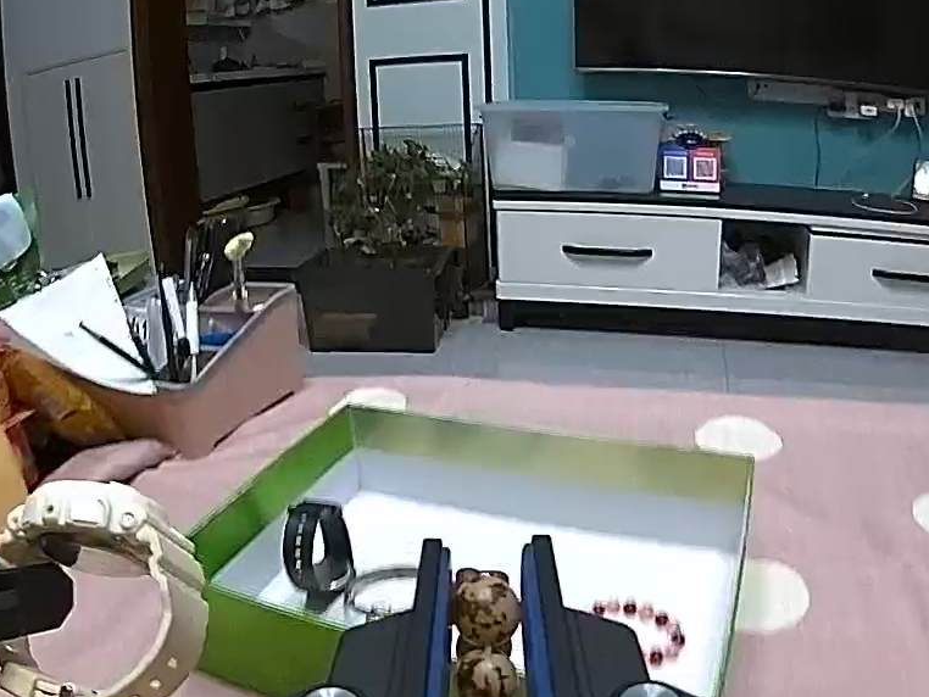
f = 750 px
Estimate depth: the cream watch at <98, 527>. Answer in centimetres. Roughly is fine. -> 16 cm
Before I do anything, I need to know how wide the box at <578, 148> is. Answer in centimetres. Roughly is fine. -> 24 cm
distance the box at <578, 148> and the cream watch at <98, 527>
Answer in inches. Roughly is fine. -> 74 in
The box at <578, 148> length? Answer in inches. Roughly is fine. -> 18 in
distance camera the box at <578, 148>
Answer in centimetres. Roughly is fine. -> 191 cm
